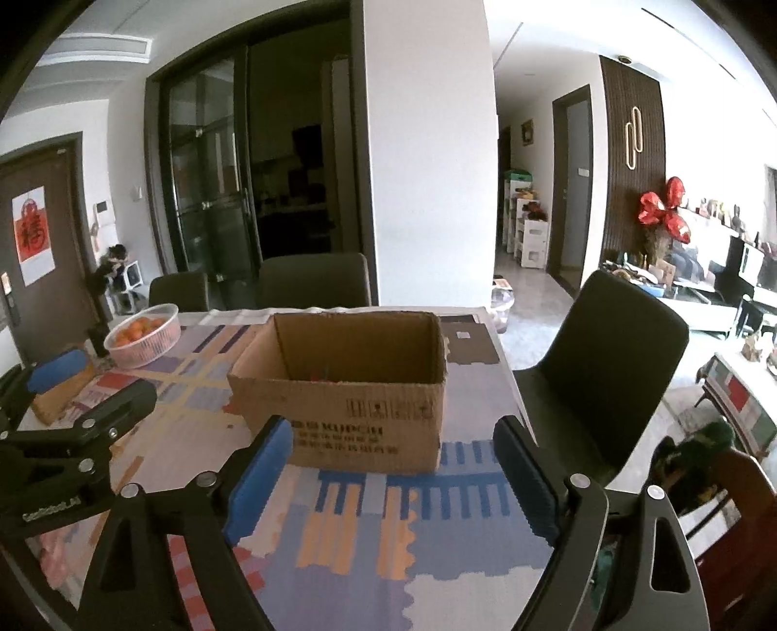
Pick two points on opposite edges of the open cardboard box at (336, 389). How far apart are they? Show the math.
Real size ≈ 20.7 cm
Opposite edges: (334, 470), (339, 312)
Size in pixels = sqrt((339 - 334)^2 + (470 - 312)^2) = 158 px
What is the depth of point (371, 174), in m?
1.268
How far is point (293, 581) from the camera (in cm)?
21.7
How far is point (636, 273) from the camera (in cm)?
168.3
